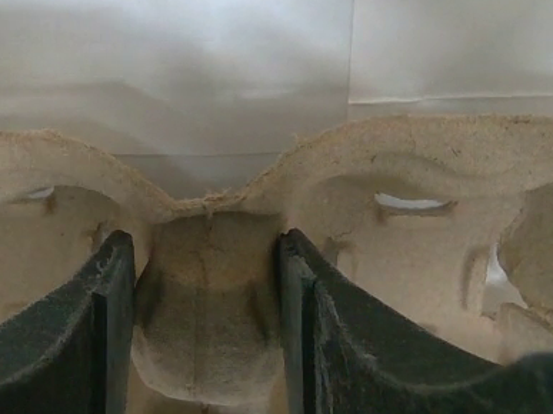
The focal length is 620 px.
> Along the optical axis, what's the offset from pixel [306, 336] to pixel [45, 243], in centimetres?
6.2
> So how far away from us is pixel [470, 300] in this picture, in centimetres?
17.5
> Along the viewing direction, how far away is pixel [323, 353], in centimetres?
8.7
> Estimate the camera's range to pixel [512, 251]. Give it in centimetres.
16.6
> For pixel [92, 309] and pixel [162, 241], which is farther from the camera?
pixel [162, 241]
